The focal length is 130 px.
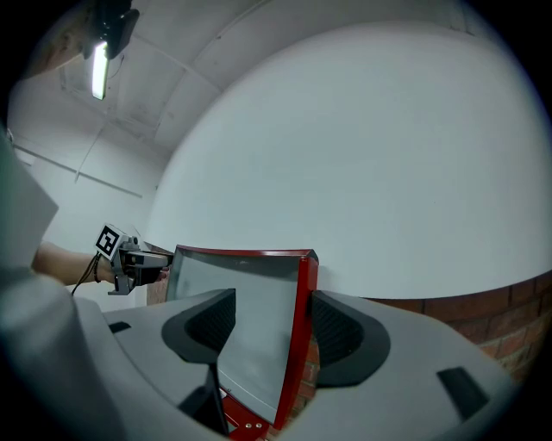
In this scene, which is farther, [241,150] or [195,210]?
[195,210]

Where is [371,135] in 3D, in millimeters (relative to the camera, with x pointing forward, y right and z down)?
(130, 123, -111)

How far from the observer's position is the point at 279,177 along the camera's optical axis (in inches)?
7.73

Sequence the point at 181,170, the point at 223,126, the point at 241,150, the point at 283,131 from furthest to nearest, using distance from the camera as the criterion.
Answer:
the point at 181,170
the point at 223,126
the point at 241,150
the point at 283,131

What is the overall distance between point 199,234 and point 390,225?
1.163ft

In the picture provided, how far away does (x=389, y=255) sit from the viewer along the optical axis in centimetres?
9.6

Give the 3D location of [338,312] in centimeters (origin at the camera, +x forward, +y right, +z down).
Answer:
(6.5, 3.7, 5.5)

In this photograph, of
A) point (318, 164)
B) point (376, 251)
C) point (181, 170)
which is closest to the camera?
point (376, 251)

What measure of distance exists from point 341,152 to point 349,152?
0.011 metres

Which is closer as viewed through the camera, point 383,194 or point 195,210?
point 383,194

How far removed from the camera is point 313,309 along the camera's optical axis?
0.314 feet

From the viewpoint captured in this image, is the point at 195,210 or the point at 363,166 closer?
the point at 363,166

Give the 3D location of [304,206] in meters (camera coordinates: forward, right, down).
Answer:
(0.159, 0.034, -0.018)

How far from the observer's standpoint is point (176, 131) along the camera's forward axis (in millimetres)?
1489

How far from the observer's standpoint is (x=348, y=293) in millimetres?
106

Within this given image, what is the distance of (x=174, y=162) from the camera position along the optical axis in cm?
112.3

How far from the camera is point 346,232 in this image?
12.4cm

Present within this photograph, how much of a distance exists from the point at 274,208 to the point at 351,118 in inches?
7.23

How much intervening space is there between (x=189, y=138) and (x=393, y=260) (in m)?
1.600

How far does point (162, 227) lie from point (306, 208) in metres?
0.829

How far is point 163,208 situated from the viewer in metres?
0.746

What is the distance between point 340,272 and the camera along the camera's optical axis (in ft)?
0.381

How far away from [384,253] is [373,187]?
0.069 meters
